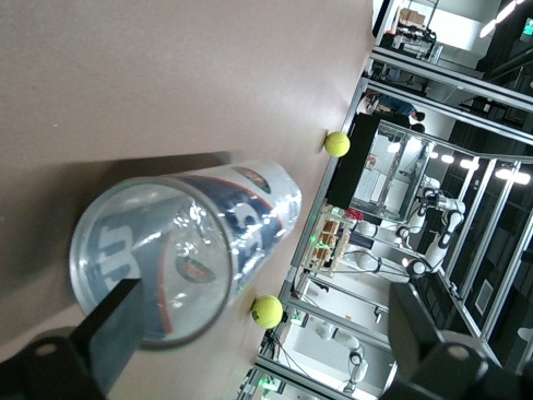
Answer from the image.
What three-part shift, in the hand's frame, reaches the can, in mm? Format: JSON Count right and up and forward as positive.
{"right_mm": -38, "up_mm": 16, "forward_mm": 42}
